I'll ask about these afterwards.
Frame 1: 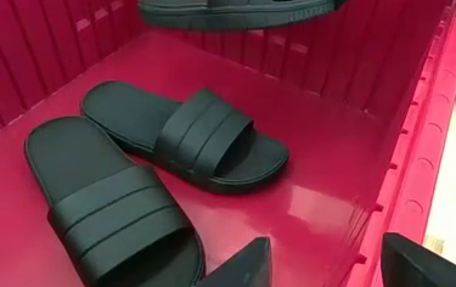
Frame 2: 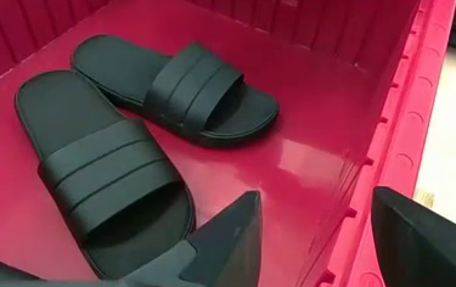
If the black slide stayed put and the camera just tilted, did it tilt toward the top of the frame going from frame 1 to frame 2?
No

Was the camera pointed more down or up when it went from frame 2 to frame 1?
Up

